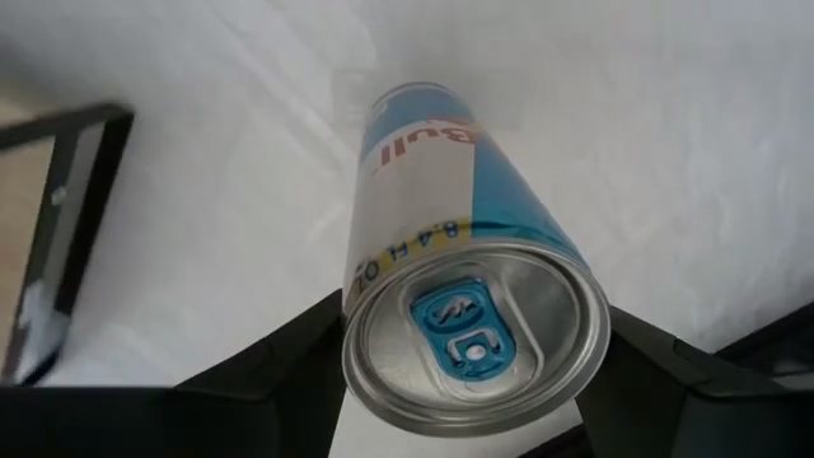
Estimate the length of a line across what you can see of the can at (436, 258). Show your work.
Real span ≈ 4.7 cm
Edges: (348, 257), (584, 262)
Span in the image = √((584 − 348)² + (262 − 257)²) = 236 px
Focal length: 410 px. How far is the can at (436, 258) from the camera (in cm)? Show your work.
Distance = focal length × real span ÷ span in the image = 410 × 4.7 ÷ 236 = 8.2 cm
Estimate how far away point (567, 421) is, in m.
0.29
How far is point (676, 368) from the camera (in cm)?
6.4
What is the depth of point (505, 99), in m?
0.20
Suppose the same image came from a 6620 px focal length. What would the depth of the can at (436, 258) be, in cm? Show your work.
Distance = focal length × real span ÷ span in the image = 6620 × 4.7 ÷ 236 = 131.8 cm
